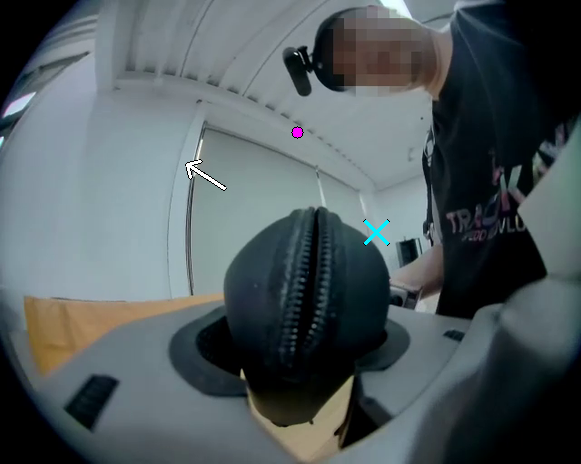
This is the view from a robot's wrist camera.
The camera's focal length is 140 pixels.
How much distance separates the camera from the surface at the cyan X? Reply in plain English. It's about 2.99 m away.
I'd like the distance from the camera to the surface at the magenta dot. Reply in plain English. It's 1.60 m away.
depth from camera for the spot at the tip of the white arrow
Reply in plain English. About 0.74 m.
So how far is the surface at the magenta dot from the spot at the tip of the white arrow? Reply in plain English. About 1.45 m apart.
